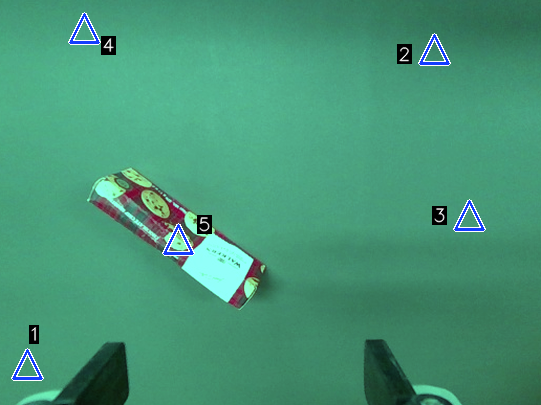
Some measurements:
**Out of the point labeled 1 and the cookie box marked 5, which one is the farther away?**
the point labeled 1

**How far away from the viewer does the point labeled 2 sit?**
51.6 cm

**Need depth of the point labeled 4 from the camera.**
51.8 cm

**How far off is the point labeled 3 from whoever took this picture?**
54.8 cm

